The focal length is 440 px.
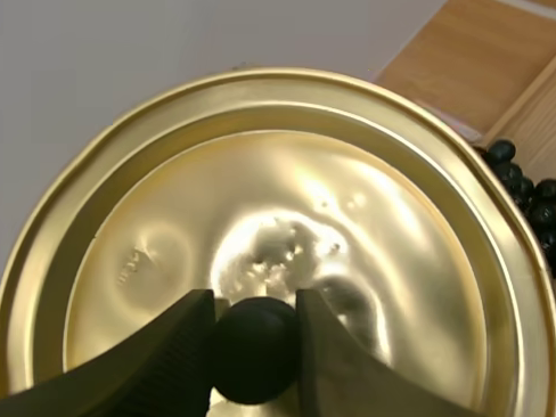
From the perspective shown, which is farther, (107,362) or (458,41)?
(458,41)

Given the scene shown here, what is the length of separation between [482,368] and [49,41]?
27.0 cm

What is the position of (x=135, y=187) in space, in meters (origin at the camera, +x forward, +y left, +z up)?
(0.157, 0.050, 0.007)

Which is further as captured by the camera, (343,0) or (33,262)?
(343,0)

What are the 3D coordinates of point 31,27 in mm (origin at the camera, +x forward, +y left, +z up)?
(244, 134, 99)

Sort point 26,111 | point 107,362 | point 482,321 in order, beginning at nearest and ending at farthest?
point 107,362
point 482,321
point 26,111

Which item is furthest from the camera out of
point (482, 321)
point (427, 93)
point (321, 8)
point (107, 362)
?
point (427, 93)

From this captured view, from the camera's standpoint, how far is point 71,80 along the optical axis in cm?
27.5

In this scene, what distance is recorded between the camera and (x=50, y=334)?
153mm

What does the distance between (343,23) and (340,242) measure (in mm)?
323

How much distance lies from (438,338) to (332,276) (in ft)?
0.13

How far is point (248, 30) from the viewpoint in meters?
0.34

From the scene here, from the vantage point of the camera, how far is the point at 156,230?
155 millimetres

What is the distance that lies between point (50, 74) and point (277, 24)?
0.578 feet

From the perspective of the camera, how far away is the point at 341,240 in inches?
5.74

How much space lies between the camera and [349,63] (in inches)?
17.63

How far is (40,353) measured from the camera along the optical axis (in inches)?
5.89

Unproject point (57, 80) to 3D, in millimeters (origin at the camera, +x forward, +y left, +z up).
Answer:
(270, 132, 77)

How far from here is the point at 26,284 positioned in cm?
15.0

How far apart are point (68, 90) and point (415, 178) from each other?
23.2 cm

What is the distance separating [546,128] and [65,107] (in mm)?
398

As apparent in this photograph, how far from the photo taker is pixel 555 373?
120 mm

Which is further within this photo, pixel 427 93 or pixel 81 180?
pixel 427 93
